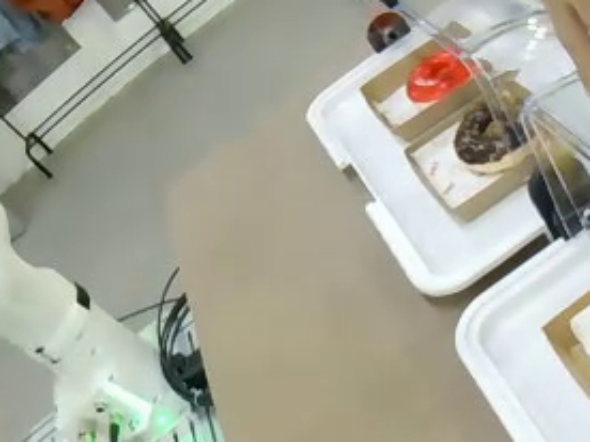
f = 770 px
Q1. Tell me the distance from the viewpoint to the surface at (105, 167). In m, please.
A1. That's 3.814 meters.

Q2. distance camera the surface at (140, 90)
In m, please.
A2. Around 4.280 meters.

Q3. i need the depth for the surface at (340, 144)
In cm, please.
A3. The depth is 91.9 centimeters.

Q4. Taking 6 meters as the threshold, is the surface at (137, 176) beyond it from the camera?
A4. No

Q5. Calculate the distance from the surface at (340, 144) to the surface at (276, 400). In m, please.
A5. I get 0.331 meters.

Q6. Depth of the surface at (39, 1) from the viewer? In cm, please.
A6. 396.8 centimeters, roughly.

